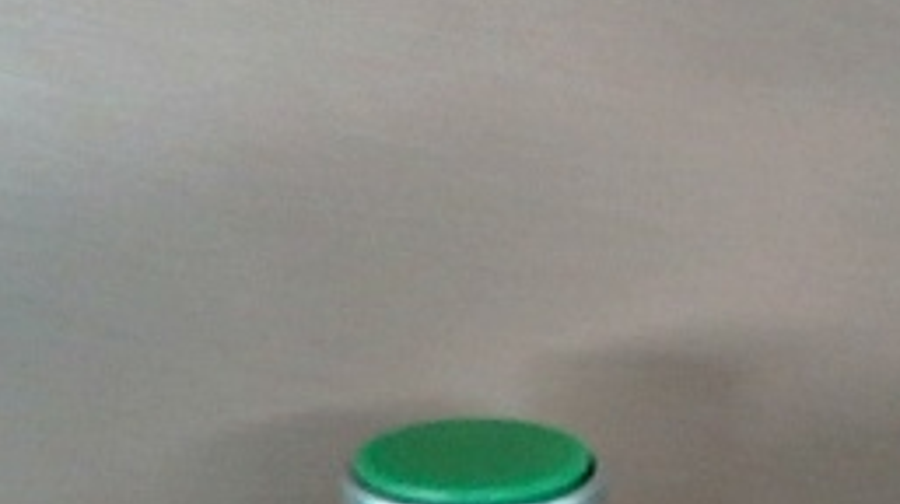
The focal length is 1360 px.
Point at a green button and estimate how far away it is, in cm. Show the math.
Position in the image: (439, 463)
Edge pixels: (355, 465), (593, 465)
Apparent span = 593 − 355 = 238 px
Physical span ≈ 2.4 cm
Distance = focal length × physical span ÷ apparent span = 1360 × 2.4 ÷ 238 = 13.7 cm
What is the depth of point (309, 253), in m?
0.171
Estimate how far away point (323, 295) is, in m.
0.172
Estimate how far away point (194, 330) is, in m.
0.174
